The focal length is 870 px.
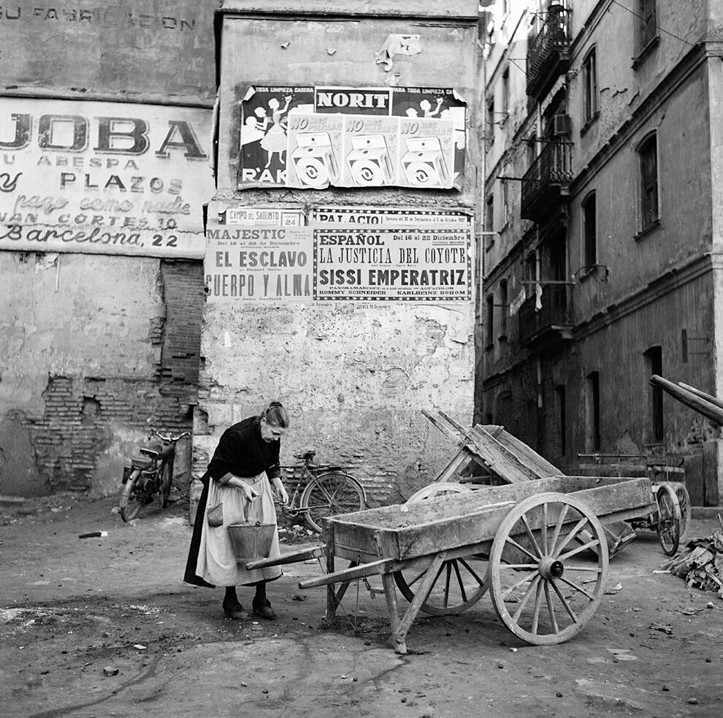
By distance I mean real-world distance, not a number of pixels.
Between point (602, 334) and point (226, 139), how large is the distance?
981 cm

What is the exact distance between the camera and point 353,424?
36.2ft

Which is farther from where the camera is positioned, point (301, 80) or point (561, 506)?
point (301, 80)

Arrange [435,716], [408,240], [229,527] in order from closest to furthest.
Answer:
1. [435,716]
2. [229,527]
3. [408,240]

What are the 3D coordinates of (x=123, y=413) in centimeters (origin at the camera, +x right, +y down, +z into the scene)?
(-395, 91, 1434)

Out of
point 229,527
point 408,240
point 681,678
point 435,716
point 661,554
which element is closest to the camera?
point 435,716

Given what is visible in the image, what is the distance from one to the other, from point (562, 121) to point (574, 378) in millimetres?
6202

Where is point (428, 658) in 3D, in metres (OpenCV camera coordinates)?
(0.40, 1.78, 5.16)

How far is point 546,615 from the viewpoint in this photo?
6328 mm

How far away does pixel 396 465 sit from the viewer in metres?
11.0

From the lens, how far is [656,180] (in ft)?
50.8

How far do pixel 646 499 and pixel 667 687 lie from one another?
1554 mm

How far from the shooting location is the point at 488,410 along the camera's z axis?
93.4 ft

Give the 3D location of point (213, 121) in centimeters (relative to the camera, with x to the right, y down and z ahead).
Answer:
(-223, -358, 1305)

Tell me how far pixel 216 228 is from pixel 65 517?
488 cm

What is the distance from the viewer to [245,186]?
11391 mm

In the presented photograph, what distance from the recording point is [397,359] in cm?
1114

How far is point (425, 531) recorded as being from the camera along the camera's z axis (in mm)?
5281

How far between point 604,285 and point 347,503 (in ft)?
31.1

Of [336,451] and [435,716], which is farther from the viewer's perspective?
[336,451]

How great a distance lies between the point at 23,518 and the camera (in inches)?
502

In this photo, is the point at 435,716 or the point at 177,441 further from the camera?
the point at 177,441

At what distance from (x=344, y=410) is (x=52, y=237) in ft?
21.7
